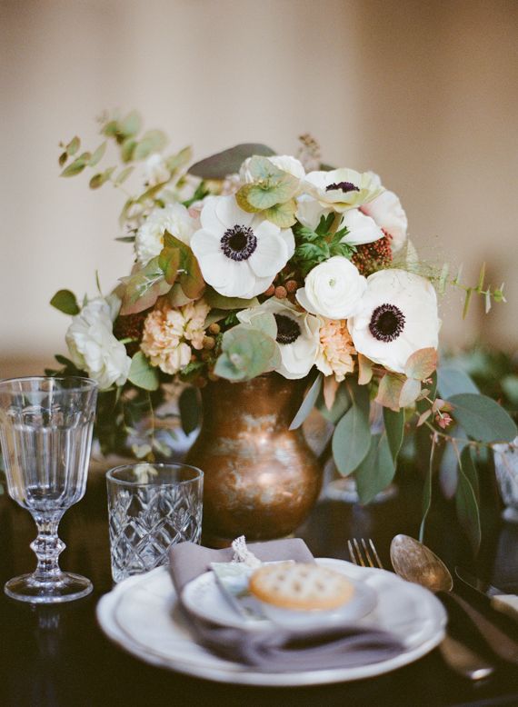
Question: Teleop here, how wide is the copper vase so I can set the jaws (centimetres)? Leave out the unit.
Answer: 15.1

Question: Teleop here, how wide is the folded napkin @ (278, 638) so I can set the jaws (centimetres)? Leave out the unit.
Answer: 8.9

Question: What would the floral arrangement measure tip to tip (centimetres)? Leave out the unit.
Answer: 47.9

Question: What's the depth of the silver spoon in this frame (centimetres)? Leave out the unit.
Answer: 105.9

